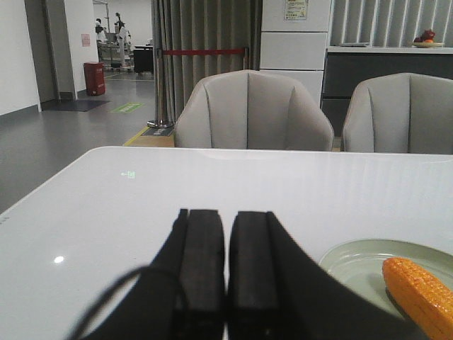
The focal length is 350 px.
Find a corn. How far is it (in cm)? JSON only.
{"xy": [415, 290], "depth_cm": 33.0}
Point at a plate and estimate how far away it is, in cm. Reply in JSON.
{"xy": [352, 262], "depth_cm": 41.4}
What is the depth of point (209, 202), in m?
0.592
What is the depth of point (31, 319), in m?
0.347
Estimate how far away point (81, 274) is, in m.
0.413
